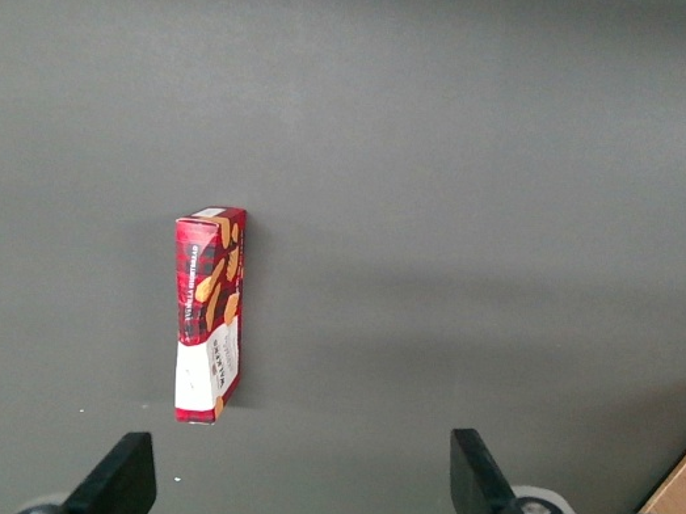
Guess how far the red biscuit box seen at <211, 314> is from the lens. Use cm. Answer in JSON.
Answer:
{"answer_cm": 46.6}
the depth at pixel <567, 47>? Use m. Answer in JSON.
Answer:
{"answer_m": 0.498}
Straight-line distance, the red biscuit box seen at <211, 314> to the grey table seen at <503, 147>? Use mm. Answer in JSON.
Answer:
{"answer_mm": 331}
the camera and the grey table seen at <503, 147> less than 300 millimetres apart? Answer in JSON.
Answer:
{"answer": false}
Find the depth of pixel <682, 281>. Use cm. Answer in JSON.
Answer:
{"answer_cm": 55.3}
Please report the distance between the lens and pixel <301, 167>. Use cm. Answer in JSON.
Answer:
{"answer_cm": 52.3}
